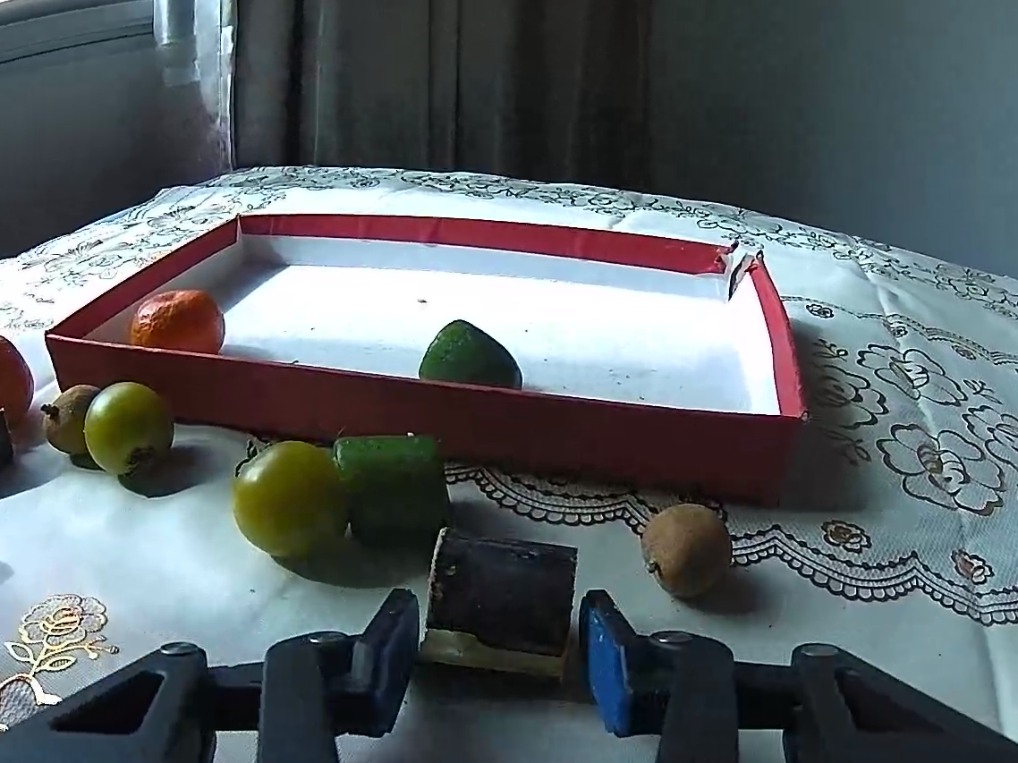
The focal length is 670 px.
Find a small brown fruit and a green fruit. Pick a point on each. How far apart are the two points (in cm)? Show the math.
Small brown fruit: at (685, 542), depth ~ 17.6 cm
Green fruit: at (288, 493), depth ~ 18.2 cm
Offset across the image ~ 11.0 cm
Depth offset = 18.2 - 17.6 = 0.6 cm
Straight-line distance = sqrt(offset across the image**2 + depth offset**2) = sqrt(11.0**2 + 0.6**2) = 11.0 cm
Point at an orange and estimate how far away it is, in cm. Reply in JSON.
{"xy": [179, 319], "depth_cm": 26.5}
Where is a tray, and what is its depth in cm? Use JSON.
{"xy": [656, 356], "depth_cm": 31.0}
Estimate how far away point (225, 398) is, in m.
0.239
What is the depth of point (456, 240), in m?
0.380
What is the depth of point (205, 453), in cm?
23.7
